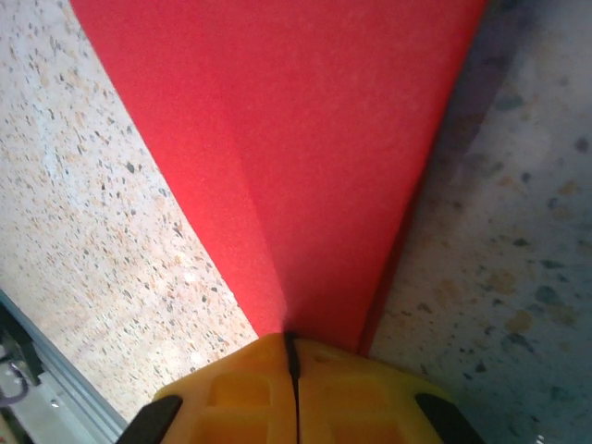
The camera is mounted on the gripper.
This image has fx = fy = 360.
Query: distance camera pixel column 487, row 51
Tell me briefly.
Result: About 4.5 cm.
Query: Judge whether pixel column 257, row 246 lies more than 3 cm away from the camera. Answer yes or no.
Result: Yes.
Query: what is the distance from camera to pixel column 80, row 302 minus the distance to pixel column 403, row 289
Tell me briefly.
Result: Roughly 12.4 cm farther from the camera.
Query: What depth would a depth sensor at the camera report for pixel column 466, row 370? Tell me briefly.
Result: Around 6.4 cm.
Query: I'd like to know how much farther pixel column 313, row 303 is than pixel column 342, row 66 from where the camera is. Tell me briefly.
Result: Roughly 2.4 cm.
Query: What is the distance between pixel column 466, row 370 and pixel column 257, row 246, measured point to point? Tell me briefly.
Result: Approximately 4.8 cm.
